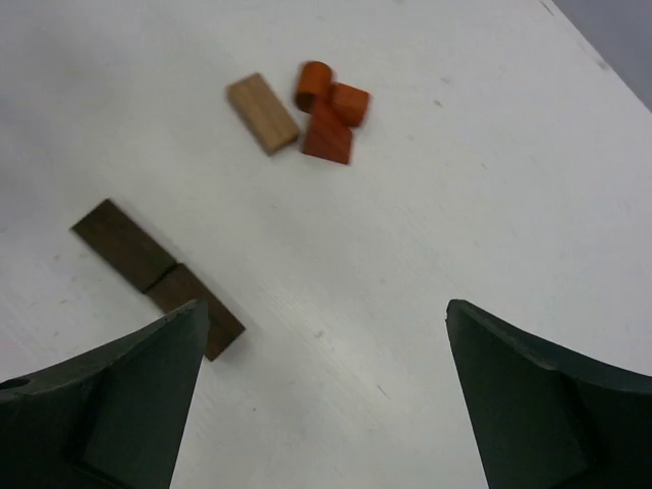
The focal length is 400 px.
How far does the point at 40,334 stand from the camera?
0.244m

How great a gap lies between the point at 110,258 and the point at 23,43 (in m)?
0.174

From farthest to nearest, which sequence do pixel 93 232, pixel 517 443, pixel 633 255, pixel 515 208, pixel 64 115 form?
pixel 633 255, pixel 515 208, pixel 64 115, pixel 93 232, pixel 517 443

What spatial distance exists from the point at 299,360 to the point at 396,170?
0.172 meters

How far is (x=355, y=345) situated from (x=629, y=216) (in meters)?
0.312

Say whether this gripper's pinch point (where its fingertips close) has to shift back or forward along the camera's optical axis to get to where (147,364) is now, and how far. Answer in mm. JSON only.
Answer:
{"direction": "back", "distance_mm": 51}

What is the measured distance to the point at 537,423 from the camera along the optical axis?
85 mm

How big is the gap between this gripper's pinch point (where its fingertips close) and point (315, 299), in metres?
0.150

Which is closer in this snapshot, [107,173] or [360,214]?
[107,173]

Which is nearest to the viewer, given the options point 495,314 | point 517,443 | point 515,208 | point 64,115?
point 517,443

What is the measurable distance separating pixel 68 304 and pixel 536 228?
1.225 feet

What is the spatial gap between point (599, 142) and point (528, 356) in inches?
16.12

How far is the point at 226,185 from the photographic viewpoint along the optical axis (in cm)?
29.4

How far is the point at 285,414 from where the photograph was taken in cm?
27.6

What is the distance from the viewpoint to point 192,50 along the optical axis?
0.306 m

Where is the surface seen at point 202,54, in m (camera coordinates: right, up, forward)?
(-0.102, 0.152, 0.308)

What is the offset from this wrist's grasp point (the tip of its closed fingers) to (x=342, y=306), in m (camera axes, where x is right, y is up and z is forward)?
(0.008, -0.024, 0.153)

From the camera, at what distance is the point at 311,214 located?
31.0 cm

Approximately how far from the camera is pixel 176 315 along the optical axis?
0.123 meters

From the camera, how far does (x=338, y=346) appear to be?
0.295 meters

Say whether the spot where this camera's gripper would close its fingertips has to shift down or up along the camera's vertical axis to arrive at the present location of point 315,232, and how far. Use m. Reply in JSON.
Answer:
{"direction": "up", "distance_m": 0.032}

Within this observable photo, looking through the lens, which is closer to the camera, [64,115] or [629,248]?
[64,115]

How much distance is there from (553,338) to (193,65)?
1.219ft

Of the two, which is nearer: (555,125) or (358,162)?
(358,162)

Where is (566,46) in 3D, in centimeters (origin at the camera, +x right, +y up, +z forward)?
(24.5, 21.5, 41.6)

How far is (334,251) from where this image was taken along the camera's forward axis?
1.013 ft

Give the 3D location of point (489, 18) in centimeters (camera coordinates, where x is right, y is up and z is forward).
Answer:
(15.6, 23.3, 39.7)
